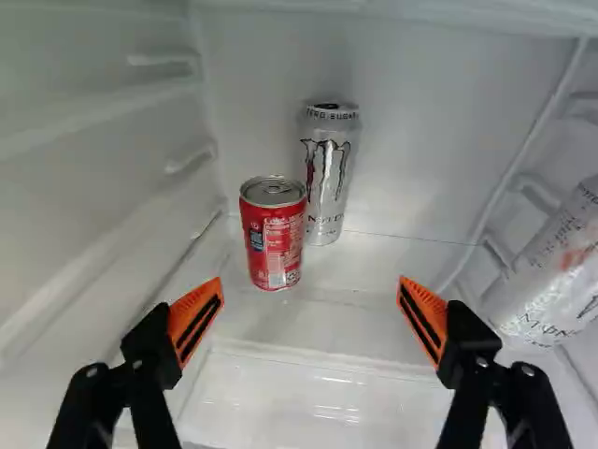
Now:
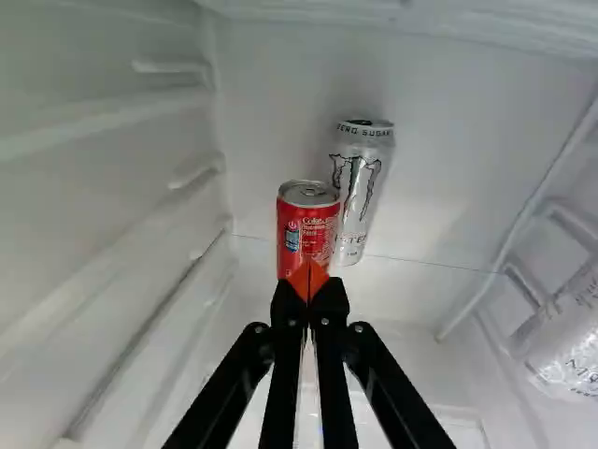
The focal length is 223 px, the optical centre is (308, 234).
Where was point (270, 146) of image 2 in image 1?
[259, 131]
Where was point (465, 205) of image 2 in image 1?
[443, 182]
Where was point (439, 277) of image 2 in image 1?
[422, 251]
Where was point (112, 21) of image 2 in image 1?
[107, 22]
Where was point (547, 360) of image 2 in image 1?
[505, 315]
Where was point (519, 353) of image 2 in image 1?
[483, 311]
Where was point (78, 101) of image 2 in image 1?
[83, 95]
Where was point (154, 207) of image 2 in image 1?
[154, 189]
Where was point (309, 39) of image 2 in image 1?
[290, 27]
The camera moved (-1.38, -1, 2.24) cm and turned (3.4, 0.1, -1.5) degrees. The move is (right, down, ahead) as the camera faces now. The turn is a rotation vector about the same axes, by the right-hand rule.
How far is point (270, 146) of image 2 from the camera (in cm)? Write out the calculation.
Match in image 1: (259, 131)
Lens distortion: small
With the camera's turn undone = (259, 131) rotated by (-3.4, -0.1, 1.5) degrees = (262, 145)
Shift in x = 262 − 270 = -8 px, too small to triangulate
Depth ≈ 25.2 cm
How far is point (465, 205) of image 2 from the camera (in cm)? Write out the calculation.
Match in image 1: (443, 182)
Lens distortion: small
With the camera's turn undone = (443, 182) rotated by (-3.4, -0.1, 1.5) degrees = (442, 199)
Shift in x = 442 − 465 = -23 px
Pixels from centre = 442 − 308 = 134 px
Depth = (focal length × move right − pixels from centre × move ahead) ÷ shift = (223 × (-1.38) − 134 × 2.24) ÷ (-23) = (-307.74 − 300.16) ÷ (-23) = -607.9 ÷ (-23) = 26.4 cm
